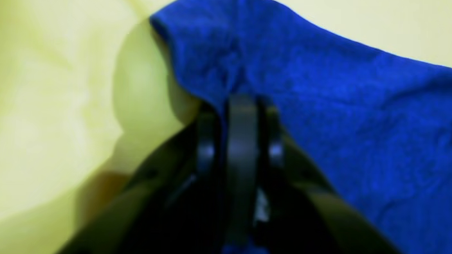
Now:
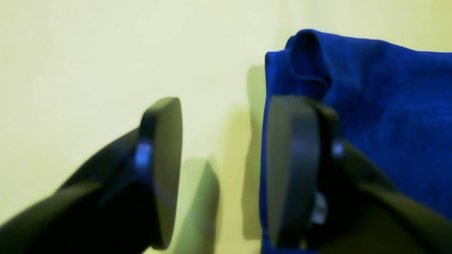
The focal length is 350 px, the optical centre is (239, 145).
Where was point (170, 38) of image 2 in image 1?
out of view
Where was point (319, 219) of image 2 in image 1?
on the gripper
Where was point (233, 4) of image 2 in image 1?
out of view
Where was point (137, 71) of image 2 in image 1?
out of view
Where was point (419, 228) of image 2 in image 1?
on the gripper
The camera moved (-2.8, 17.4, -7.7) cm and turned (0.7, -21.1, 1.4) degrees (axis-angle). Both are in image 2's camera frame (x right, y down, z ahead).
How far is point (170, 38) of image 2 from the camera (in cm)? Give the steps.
Match in image 1: out of view, so can't triangulate
Depth ≈ 17.1 cm
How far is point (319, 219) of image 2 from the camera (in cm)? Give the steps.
Match in image 1: it moves with the camera, so can't triangulate
Depth ≈ 9.0 cm
